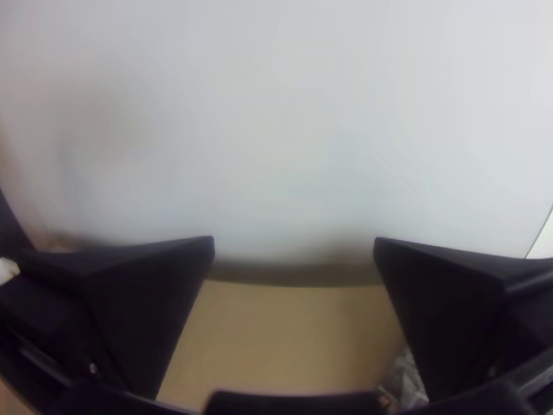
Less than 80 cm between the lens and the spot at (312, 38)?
yes

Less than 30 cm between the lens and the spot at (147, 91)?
no

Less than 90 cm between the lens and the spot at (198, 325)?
yes

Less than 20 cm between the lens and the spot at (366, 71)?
no

